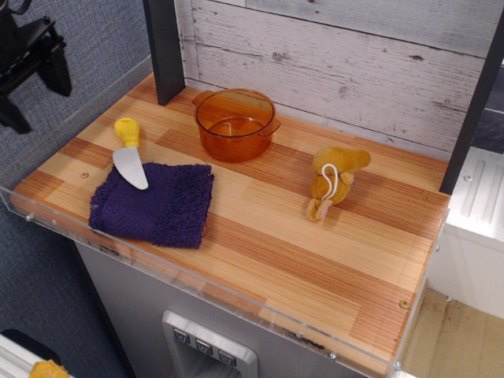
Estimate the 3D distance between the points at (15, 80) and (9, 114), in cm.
2.9
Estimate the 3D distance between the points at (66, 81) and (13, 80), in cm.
4.9
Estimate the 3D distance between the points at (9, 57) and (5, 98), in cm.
3.2
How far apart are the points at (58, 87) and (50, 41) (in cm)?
4.6
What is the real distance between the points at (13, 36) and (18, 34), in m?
0.005
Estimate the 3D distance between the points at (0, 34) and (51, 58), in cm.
5.1
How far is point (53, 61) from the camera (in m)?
0.41
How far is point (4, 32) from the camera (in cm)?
36.3
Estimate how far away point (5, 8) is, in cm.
34.8
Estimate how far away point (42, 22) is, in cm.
40.5
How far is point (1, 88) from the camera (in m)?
0.39
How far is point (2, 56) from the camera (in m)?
0.37
